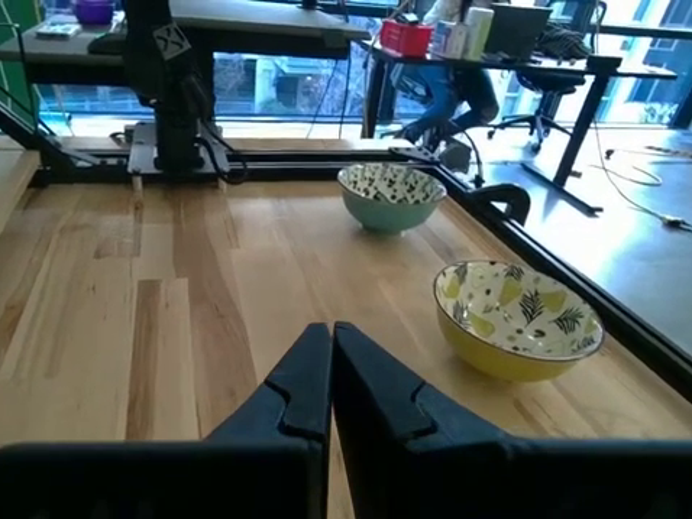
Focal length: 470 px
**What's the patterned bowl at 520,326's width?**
11.7 cm.

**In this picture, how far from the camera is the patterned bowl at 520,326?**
39.0 cm.

